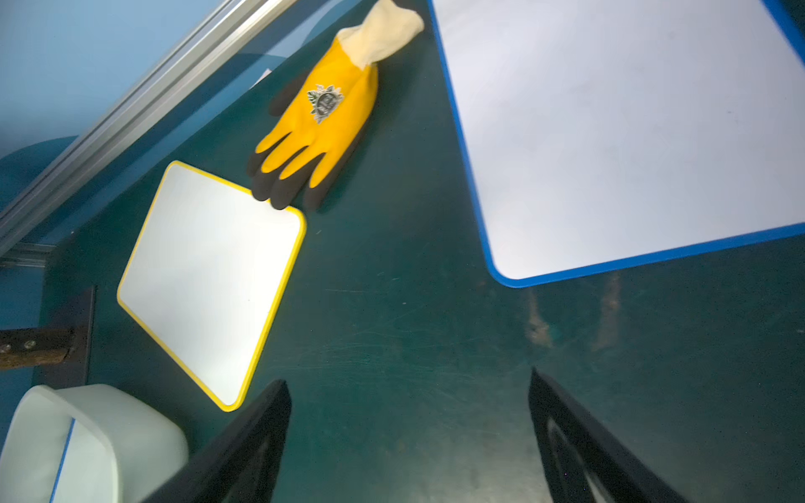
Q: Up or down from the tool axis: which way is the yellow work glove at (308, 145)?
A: up
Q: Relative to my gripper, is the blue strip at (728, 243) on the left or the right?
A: right
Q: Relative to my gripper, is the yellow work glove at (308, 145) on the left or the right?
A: left
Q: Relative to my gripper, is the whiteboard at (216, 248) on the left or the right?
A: left
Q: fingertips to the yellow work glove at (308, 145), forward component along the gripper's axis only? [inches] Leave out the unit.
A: 9.7
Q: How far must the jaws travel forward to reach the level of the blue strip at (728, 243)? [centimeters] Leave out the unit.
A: 9.6
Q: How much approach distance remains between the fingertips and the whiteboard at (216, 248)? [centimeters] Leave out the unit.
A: 25.1
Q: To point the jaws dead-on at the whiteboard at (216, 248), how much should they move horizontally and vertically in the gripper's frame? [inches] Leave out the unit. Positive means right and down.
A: [-9.4, 3.2]
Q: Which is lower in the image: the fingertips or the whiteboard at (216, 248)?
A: the fingertips
